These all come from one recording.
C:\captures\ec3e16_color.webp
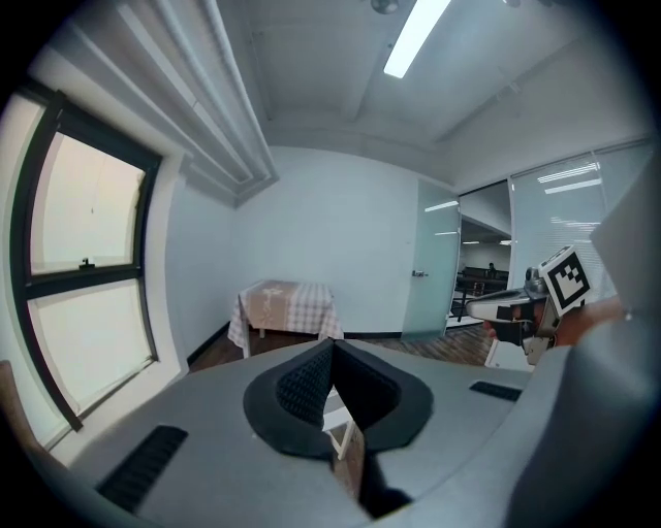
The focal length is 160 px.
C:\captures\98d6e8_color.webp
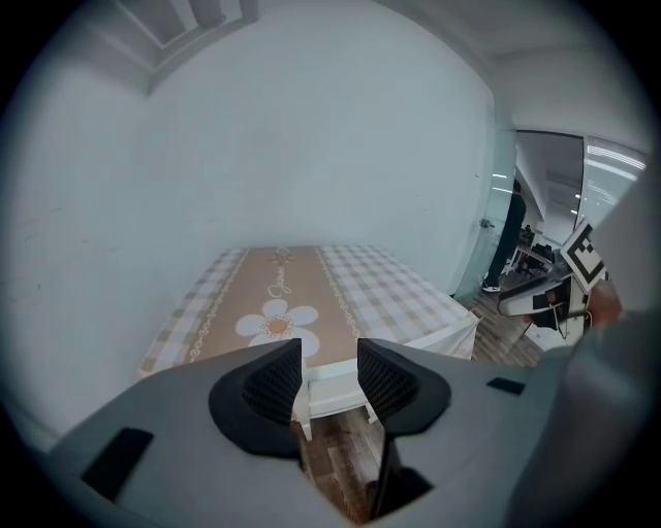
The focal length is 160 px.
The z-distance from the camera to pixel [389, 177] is 0.78 m.
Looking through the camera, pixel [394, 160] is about 0.75 m away.
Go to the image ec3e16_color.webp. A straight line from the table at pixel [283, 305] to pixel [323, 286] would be 0.66 m long.
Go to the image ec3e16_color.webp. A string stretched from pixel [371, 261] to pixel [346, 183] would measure 1.04 m.
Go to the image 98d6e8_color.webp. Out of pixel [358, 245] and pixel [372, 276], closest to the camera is pixel [372, 276].
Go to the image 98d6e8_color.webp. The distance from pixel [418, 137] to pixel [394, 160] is 0.25 m.
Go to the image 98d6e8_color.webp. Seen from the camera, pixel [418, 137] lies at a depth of 0.72 m.
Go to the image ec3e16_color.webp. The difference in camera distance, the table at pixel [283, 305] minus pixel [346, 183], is -0.65 m.
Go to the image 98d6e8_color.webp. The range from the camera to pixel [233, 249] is 0.62 m.
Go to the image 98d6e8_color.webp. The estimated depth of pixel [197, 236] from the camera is 0.61 m.
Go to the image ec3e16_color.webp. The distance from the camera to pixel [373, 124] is 1.88 m.
